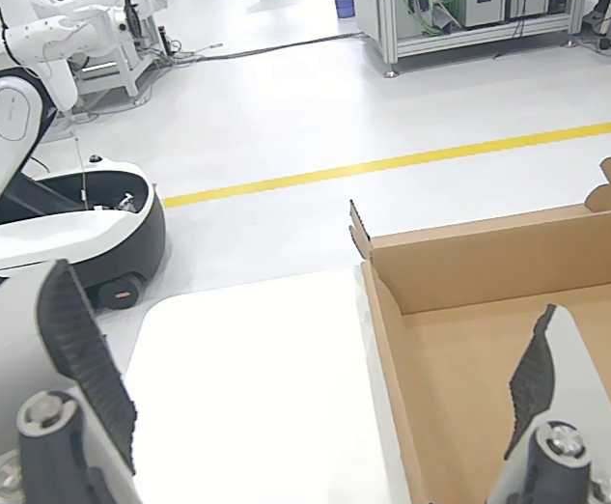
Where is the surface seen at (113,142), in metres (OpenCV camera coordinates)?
(-1.208, -0.688, 2.932)

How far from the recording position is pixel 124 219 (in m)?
1.494

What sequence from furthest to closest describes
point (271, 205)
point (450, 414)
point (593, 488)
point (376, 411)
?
point (271, 205) → point (376, 411) → point (450, 414) → point (593, 488)

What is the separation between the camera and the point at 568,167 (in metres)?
1.838

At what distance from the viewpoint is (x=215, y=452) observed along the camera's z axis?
1.124 ft

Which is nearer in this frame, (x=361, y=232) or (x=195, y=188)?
(x=361, y=232)

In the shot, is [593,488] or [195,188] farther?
[195,188]

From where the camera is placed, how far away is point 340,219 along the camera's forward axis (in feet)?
6.064

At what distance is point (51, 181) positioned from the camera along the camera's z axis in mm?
1654

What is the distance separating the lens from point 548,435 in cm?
7.6

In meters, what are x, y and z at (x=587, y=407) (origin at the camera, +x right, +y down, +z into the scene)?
(0.056, 0.031, 0.087)

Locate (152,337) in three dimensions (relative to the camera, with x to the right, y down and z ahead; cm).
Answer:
(-15.1, 8.4, 45.0)

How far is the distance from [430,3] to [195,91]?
1.691 metres

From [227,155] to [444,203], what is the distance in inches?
47.48

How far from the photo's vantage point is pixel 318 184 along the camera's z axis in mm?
2076

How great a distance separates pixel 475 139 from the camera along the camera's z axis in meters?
2.149

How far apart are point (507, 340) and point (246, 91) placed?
123.91 inches

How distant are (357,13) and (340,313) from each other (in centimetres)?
325.1

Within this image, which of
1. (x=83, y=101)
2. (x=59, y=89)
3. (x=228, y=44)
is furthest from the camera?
(x=228, y=44)

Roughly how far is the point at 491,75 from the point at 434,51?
580mm

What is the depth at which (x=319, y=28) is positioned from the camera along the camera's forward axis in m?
4.231

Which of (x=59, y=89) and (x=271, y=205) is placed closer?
(x=59, y=89)

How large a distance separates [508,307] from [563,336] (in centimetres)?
31.8
